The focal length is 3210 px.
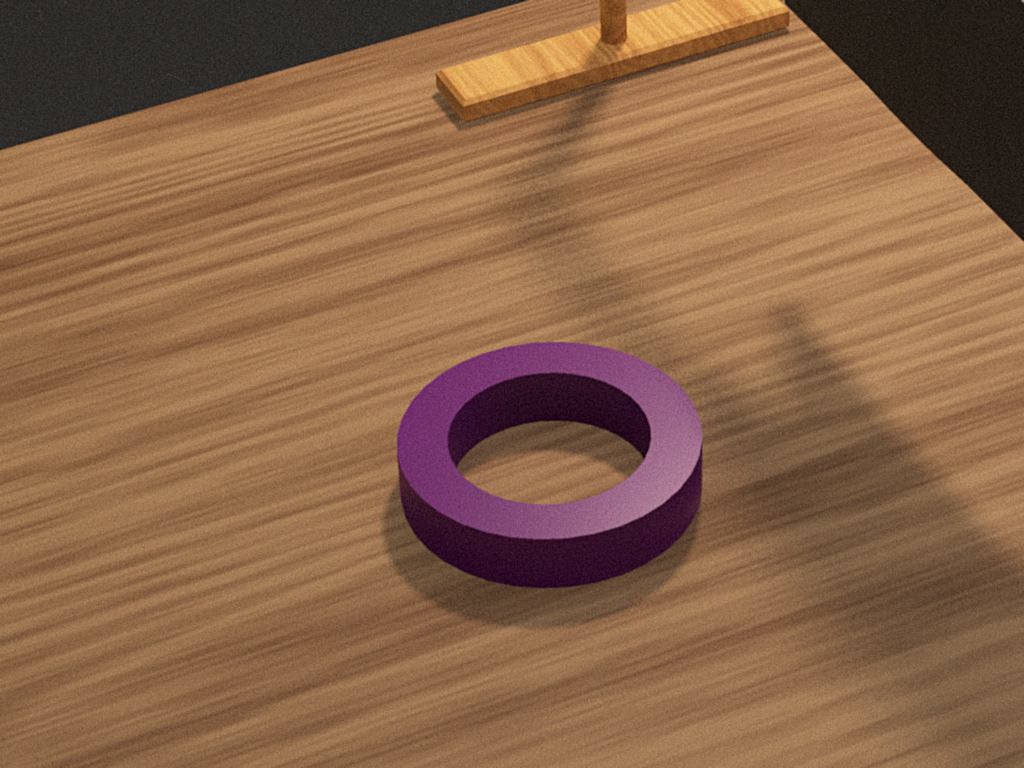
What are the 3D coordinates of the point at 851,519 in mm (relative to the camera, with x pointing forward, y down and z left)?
(1187, 50, -125)

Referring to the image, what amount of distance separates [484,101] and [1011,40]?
0.372m

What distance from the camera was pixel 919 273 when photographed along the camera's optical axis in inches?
51.23

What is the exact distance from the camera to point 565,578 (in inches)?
45.77

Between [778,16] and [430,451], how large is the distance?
1.132 feet

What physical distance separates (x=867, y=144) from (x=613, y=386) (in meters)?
0.219

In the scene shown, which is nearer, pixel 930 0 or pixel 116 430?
pixel 930 0

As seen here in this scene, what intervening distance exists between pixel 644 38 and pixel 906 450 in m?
0.287

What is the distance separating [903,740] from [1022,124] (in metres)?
0.213

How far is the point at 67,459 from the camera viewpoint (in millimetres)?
1233

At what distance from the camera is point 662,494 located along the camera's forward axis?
1.166 metres

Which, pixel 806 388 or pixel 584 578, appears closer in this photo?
pixel 584 578

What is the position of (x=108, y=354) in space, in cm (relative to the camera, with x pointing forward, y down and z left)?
(128.3, -1.2, 16.1)

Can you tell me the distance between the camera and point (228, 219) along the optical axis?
53.17 inches

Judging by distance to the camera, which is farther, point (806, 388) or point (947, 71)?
point (806, 388)

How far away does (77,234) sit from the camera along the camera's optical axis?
1.347 meters

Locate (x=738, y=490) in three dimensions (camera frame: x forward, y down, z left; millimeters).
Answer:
(1203, 40, -85)

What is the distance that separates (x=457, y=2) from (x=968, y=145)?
2.025m

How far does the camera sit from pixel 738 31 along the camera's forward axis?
143.3cm

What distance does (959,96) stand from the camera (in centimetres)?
111.1

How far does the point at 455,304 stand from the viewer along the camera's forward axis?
51.12 inches
